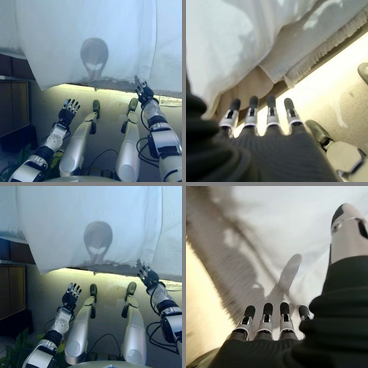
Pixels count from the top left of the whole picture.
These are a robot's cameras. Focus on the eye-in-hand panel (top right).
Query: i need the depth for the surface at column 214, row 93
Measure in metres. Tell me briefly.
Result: The camera is 0.241 m from the surface at column 214, row 93.
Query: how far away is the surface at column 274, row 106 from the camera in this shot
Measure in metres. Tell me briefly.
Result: Close to 0.130 m.
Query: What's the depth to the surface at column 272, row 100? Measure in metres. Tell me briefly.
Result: Somewhere near 0.140 m.
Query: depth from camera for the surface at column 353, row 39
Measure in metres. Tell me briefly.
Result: The surface at column 353, row 39 sits about 0.344 m away.
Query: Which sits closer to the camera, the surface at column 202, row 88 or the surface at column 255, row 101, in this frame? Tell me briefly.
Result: That's the surface at column 255, row 101.
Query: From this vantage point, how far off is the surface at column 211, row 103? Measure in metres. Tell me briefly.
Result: Looks like 0.245 m.
